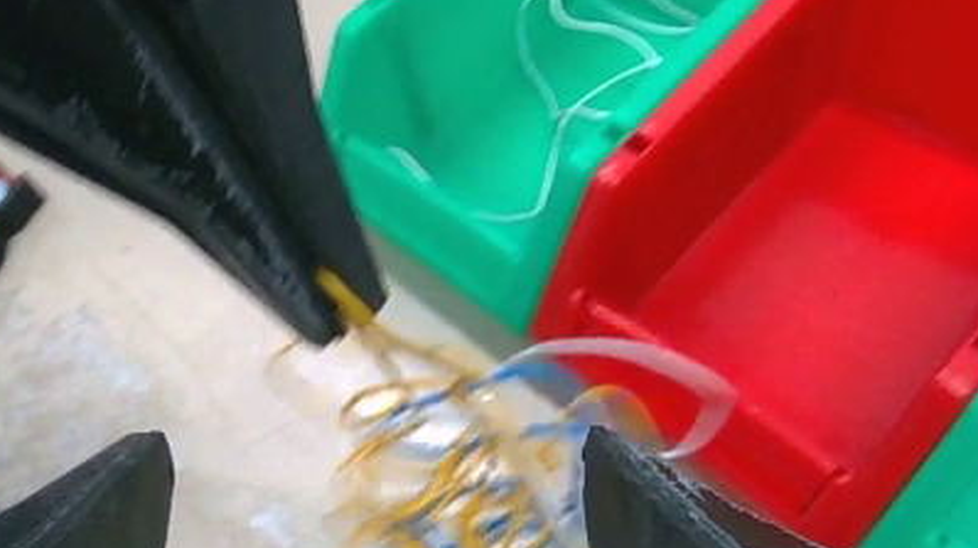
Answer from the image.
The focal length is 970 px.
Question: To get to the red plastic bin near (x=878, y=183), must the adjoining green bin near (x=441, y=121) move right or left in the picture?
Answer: right

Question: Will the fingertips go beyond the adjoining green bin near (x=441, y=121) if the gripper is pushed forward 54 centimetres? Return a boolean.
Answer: true

